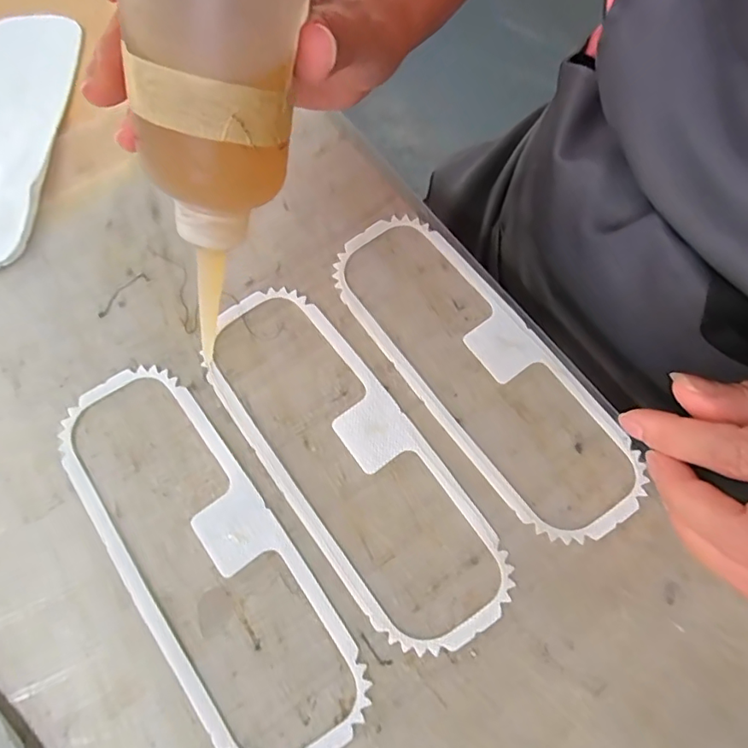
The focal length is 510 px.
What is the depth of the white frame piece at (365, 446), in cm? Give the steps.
Edges: (238, 304), (474, 638)
Actual span ≈ 19.5 cm
Apparent span = √((474 − 238)² + (638 − 304)²) = 409 px
Depth = focal length × actual span ÷ apparent span = 510 × 19.5 ÷ 409 = 24.3 cm
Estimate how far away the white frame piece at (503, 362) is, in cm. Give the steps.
Edges: (360, 232), (615, 528)
Actual span ≈ 19.8 cm
Apparent span = √((615 − 360)² + (528 − 232)²) = 391 px
Depth = focal length × actual span ÷ apparent span = 510 × 19.8 ÷ 391 = 25.8 cm
